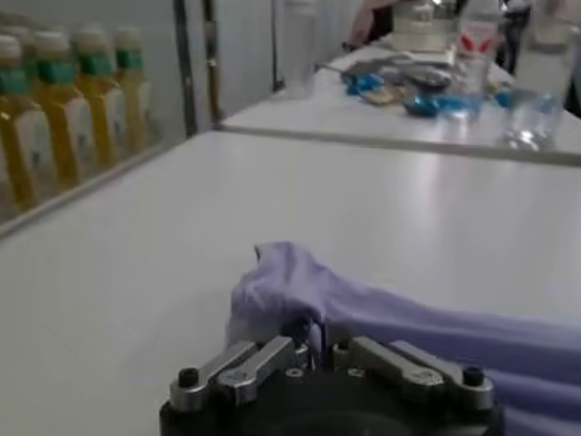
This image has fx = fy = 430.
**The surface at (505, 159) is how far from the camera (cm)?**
The depth is 57.9 cm.

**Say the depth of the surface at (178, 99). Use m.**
About 0.808 m.

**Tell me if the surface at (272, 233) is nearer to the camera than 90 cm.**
Yes.

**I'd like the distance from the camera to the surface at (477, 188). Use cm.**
Around 44.9 cm.

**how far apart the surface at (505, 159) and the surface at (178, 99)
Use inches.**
It's about 22.4 in.

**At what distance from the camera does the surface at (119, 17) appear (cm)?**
It's roughly 76.6 cm from the lens.

